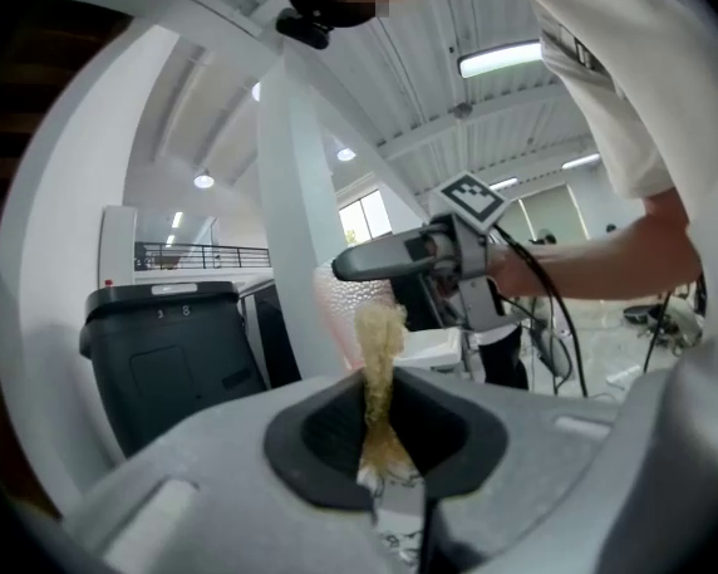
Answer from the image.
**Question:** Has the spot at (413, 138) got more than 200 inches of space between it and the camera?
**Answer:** Nope

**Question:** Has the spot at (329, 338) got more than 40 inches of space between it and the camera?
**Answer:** Nope

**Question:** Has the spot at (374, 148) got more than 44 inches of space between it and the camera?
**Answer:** Yep

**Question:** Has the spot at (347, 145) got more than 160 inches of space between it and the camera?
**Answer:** Nope

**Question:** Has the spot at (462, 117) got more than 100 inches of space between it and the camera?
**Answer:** Nope

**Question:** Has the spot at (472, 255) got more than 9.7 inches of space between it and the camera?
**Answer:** Nope

